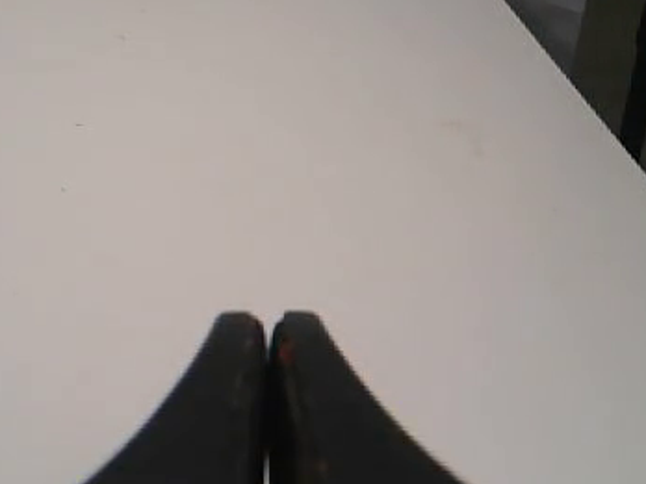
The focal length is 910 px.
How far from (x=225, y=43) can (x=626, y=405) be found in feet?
1.12

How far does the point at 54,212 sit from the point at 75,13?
0.757 ft

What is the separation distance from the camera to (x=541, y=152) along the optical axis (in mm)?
502

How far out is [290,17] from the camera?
62.3cm

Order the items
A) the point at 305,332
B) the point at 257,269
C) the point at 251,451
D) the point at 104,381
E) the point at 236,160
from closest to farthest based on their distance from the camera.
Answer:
the point at 251,451, the point at 305,332, the point at 104,381, the point at 257,269, the point at 236,160

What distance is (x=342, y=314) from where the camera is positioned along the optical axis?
0.39 metres

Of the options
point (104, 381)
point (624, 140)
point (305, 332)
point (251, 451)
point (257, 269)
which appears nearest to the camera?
point (251, 451)

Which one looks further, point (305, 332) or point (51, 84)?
point (51, 84)

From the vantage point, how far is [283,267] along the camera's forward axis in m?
0.41

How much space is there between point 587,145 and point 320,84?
6.12 inches

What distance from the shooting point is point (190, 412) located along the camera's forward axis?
0.09 metres

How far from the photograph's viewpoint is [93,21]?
1.967 ft

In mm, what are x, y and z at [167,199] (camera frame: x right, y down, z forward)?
(-76, -21, 443)

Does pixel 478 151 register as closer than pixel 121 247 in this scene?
No

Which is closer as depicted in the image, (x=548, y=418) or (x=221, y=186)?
(x=548, y=418)

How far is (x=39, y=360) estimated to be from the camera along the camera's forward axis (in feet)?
1.16

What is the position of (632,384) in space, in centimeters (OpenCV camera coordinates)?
(11.8, 5.4, 37.0)

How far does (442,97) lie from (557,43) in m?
0.28

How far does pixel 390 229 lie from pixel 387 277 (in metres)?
0.04

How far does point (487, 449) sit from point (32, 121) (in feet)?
0.98

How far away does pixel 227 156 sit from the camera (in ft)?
1.57

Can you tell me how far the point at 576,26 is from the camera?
2.540 ft

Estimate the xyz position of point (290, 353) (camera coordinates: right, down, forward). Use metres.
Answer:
(-0.004, 0.012, 0.104)
